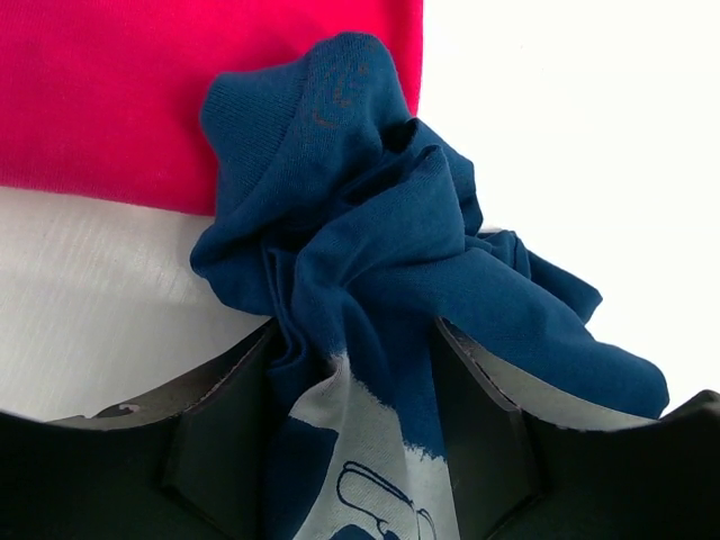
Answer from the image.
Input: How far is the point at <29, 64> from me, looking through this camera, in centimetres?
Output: Around 10.7 cm.
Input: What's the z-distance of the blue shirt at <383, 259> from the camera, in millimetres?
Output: That's 131 mm.
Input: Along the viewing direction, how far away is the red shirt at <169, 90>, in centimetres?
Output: 11.9 cm from the camera.
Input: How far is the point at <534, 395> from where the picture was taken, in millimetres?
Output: It's 83 mm away.
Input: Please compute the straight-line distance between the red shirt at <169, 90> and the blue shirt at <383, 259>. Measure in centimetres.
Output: About 7.5 cm, straight-line.
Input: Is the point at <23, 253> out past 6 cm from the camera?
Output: Yes.
